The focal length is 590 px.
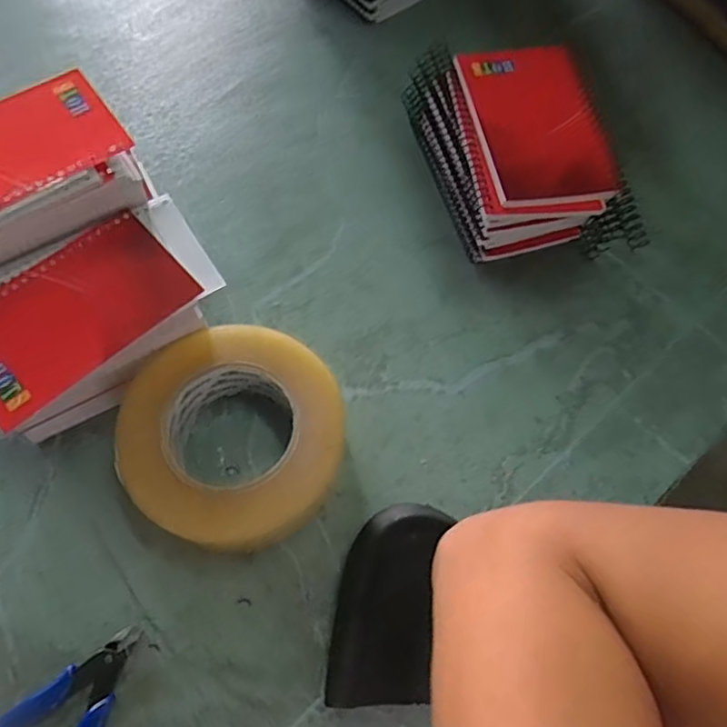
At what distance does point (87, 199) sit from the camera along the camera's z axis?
0.340 meters

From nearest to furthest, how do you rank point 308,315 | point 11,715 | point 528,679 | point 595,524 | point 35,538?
point 528,679 < point 595,524 < point 11,715 < point 35,538 < point 308,315

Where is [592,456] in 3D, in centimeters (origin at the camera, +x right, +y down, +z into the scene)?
(15.3, 6.2, 39.2)

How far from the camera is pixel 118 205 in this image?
1.147 ft

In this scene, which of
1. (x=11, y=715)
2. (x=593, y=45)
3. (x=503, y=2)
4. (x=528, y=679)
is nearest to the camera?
(x=528, y=679)

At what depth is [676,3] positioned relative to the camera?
561mm

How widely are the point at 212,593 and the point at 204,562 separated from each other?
1.9 cm

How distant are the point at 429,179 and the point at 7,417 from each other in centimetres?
34.9

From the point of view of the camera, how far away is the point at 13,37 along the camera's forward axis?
544 millimetres

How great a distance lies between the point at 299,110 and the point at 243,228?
13.5 cm

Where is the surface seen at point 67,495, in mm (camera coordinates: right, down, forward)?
(-188, 84, 374)

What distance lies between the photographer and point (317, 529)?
370 millimetres

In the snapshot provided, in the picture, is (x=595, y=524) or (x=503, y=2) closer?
(x=595, y=524)

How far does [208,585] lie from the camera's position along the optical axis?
0.355 metres

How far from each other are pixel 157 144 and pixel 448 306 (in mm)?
279

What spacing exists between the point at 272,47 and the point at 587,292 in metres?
0.369

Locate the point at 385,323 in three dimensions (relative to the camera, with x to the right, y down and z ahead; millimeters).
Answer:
(16, -30, 432)

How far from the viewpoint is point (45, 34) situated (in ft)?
1.793

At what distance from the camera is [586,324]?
0.430 m

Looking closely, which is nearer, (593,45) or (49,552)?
(49,552)

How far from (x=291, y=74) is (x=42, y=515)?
420mm

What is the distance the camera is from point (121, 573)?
1.165 feet

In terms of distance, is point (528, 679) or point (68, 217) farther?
point (68, 217)
